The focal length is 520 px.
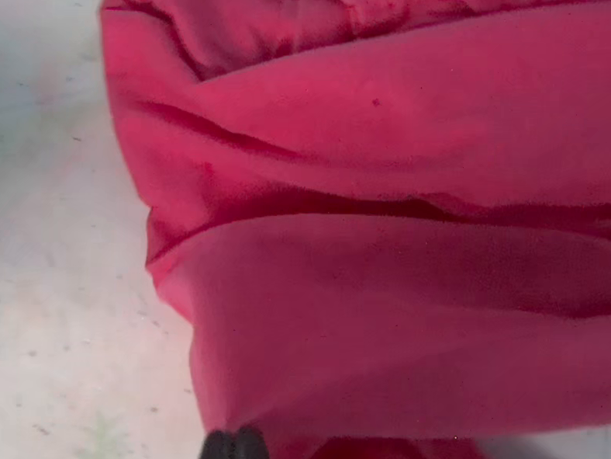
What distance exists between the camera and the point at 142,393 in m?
0.207

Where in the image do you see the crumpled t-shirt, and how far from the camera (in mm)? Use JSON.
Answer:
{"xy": [518, 154], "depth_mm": 206}

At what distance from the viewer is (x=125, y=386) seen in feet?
0.677

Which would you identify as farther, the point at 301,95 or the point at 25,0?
the point at 25,0

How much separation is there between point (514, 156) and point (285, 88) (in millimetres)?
87

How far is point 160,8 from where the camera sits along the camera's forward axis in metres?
0.215

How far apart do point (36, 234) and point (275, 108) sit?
0.113 meters

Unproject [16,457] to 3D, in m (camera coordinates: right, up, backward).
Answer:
(-0.113, -0.082, -0.199)

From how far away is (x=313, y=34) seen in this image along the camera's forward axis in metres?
0.218

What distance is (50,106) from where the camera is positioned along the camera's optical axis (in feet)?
0.715

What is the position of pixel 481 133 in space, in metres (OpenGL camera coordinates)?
(0.063, 0.035, -0.203)

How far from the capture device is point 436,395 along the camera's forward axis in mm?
189

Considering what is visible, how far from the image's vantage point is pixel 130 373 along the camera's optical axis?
0.207m

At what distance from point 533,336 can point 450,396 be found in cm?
3.4

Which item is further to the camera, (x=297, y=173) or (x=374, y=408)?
(x=297, y=173)

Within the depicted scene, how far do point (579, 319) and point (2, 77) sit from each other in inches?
9.82

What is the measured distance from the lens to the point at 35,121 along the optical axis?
0.710 ft

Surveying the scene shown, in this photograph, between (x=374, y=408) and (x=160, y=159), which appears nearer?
(x=374, y=408)
